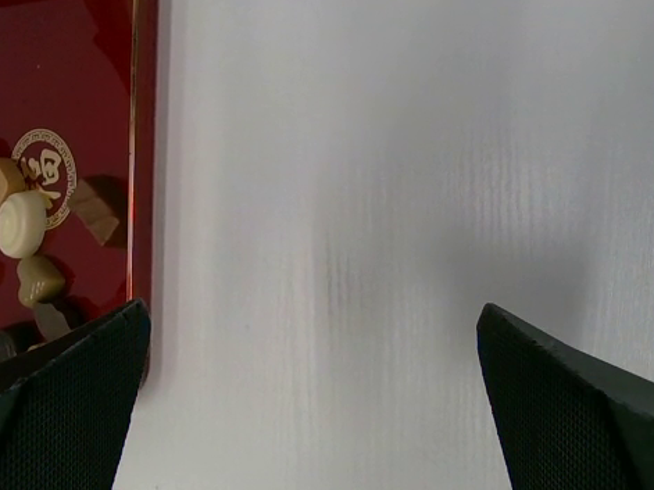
Input: Along the approach vector, what's the offset from the TCP to the red tray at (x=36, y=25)?
Output: Approximately 195 mm
Input: What direction, left or right, puts the gripper in line with the red tray?
Output: Left
